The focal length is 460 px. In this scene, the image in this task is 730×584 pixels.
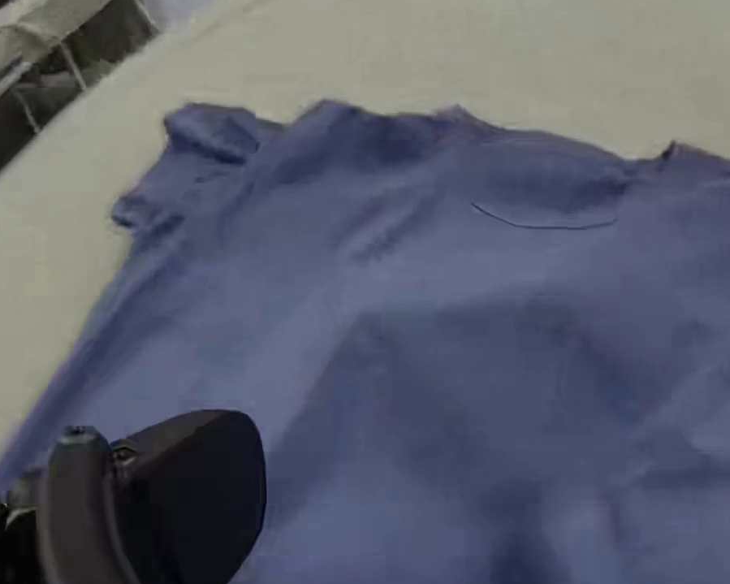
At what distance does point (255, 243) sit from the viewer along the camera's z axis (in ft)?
1.023

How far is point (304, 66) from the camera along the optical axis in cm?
46.6

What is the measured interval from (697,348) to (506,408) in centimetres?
9.5

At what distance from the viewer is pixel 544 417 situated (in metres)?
0.194

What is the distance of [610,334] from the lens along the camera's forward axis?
0.195 meters

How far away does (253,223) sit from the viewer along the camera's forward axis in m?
0.322

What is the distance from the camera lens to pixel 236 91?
46.8 cm

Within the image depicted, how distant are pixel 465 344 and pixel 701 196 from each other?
16.6 centimetres

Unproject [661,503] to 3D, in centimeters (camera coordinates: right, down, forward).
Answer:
(11.2, 9.6, 15.4)

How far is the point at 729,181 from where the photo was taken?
0.214m

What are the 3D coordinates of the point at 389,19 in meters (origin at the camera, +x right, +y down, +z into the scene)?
(0.013, -0.329, 0.504)

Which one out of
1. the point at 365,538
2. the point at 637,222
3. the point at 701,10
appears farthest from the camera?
the point at 701,10

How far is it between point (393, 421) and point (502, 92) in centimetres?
28.8

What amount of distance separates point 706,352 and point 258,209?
29.2 centimetres

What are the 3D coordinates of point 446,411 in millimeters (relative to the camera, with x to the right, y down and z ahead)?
(35, 56, 211)

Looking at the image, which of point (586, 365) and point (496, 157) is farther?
point (496, 157)

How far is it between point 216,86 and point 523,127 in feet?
1.178

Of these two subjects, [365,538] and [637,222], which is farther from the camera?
[637,222]

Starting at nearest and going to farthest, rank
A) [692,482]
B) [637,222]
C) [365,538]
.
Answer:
1. [692,482]
2. [365,538]
3. [637,222]

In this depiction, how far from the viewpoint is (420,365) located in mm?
225

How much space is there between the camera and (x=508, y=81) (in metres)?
0.362

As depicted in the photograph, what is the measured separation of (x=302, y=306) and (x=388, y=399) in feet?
0.254

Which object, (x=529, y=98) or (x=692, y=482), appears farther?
(x=529, y=98)
